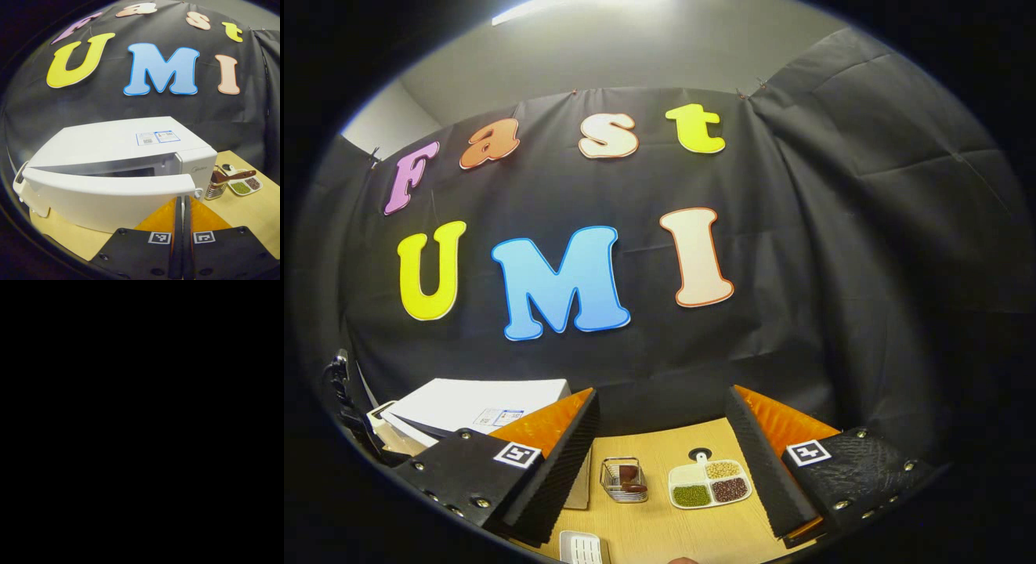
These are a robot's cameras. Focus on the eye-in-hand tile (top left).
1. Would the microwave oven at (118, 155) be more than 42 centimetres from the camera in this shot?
No.
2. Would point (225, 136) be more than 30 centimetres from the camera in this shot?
Yes.
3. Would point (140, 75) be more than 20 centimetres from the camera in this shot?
Yes.
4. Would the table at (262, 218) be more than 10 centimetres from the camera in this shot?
Yes.
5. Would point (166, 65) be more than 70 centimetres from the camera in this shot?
No.
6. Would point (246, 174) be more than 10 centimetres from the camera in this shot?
Yes.
